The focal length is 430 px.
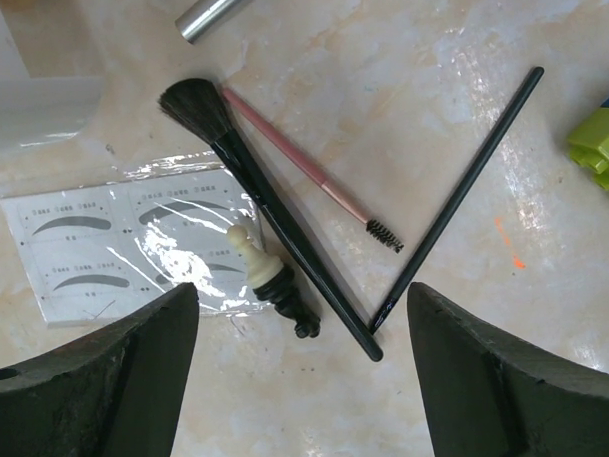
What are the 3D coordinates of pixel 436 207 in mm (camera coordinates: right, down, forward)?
(66, -10, 214)

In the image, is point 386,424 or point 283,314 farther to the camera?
point 386,424

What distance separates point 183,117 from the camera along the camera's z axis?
0.687 ft

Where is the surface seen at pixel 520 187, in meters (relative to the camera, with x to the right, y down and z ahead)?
(0.103, -0.020, 0.204)

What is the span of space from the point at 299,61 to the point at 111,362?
0.535 feet

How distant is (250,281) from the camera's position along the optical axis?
222 mm

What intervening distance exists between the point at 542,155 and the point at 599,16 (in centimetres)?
6.0

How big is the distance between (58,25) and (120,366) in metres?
0.203

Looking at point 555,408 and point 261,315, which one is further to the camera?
point 261,315

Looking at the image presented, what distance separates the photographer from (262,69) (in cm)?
20.7

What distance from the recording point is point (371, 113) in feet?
0.672

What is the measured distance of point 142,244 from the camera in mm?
247

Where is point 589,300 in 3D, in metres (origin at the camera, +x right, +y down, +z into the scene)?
(0.145, 0.037, 0.215)

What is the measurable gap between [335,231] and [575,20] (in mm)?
141

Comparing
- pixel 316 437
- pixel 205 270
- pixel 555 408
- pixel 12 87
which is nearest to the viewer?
pixel 555 408

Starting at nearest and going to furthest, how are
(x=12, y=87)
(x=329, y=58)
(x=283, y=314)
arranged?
(x=12, y=87)
(x=329, y=58)
(x=283, y=314)

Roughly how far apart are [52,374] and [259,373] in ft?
0.664

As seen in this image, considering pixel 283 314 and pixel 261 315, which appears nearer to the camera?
pixel 283 314

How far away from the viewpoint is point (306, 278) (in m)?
0.236

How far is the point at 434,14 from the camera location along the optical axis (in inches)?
7.39

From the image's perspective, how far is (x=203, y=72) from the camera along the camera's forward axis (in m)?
0.212

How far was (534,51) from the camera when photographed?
0.608 feet

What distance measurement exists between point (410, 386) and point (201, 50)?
21.3 cm
